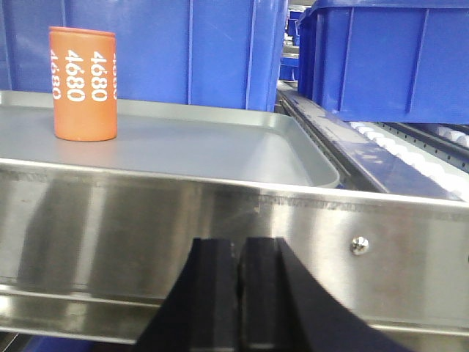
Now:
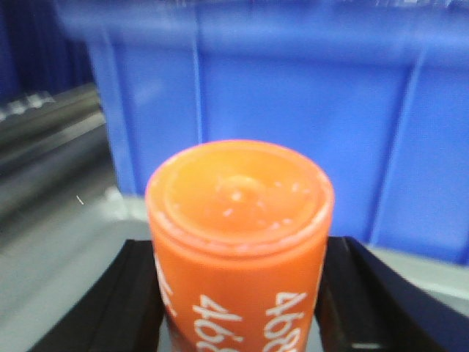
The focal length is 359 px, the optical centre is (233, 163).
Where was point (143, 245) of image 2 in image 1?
on the gripper
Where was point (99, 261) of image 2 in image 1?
out of view
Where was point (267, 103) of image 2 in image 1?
[109, 15]
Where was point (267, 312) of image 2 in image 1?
moved
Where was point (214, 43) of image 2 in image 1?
out of view
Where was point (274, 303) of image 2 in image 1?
moved
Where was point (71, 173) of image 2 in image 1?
out of view
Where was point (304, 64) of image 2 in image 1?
out of view
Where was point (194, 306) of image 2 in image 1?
moved
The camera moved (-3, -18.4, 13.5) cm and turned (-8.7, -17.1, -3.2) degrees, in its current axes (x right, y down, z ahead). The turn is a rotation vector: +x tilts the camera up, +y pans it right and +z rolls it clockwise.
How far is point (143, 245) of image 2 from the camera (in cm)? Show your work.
In image 1: it moves with the camera, so can't triangulate
Depth by eye ≈ 9.7 cm
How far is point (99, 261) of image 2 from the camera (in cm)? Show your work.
In image 1: out of view, so can't triangulate
Depth by eye ≈ 26.1 cm
